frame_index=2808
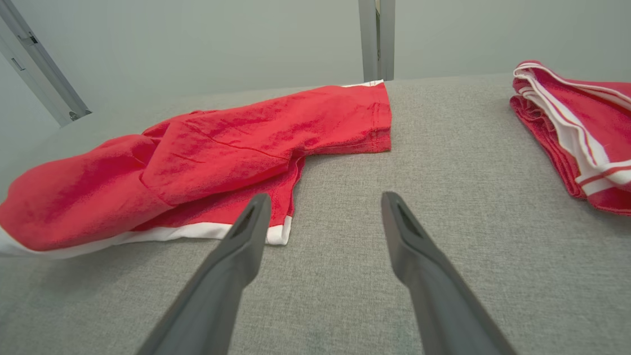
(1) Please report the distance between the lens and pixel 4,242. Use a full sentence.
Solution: Looking through the camera, pixel 4,242 is about 17.1 centimetres away.
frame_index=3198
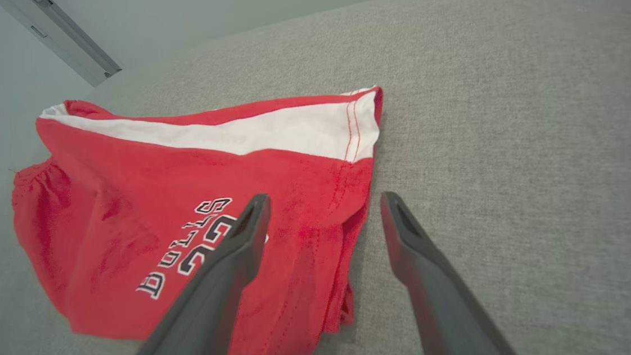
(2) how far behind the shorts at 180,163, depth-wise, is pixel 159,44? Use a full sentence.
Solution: Pixel 159,44 is farther from the camera than the shorts at 180,163 by 61.6 centimetres.
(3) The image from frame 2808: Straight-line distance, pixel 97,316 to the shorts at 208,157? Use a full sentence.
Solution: Between pixel 97,316 and the shorts at 208,157, the distance is 14.3 centimetres.
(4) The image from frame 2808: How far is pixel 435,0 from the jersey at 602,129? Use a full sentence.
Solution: The direct distance between pixel 435,0 and the jersey at 602,129 works out to 47.8 centimetres.
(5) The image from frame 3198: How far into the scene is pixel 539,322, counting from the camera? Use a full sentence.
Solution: The camera depth at pixel 539,322 is 10.2 centimetres.
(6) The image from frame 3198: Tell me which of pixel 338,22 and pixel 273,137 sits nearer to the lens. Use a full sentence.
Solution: For pixel 338,22 versus pixel 273,137, closer to the camera is pixel 273,137.
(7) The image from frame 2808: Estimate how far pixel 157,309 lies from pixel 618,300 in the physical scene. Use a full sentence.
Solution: As the crow flies, pixel 618,300 to pixel 157,309 is 28.6 centimetres.
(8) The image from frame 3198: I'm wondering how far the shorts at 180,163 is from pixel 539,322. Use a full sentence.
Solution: A straight line from pixel 539,322 to the shorts at 180,163 would be 21.4 centimetres long.
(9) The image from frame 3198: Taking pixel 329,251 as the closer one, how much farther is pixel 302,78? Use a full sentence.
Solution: The front-to-back separation from pixel 329,251 back to pixel 302,78 is 11.3 centimetres.
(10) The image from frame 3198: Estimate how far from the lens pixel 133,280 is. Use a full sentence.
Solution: The distance from the camera to pixel 133,280 is 14.8 centimetres.
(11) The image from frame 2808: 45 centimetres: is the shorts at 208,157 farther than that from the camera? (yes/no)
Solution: no
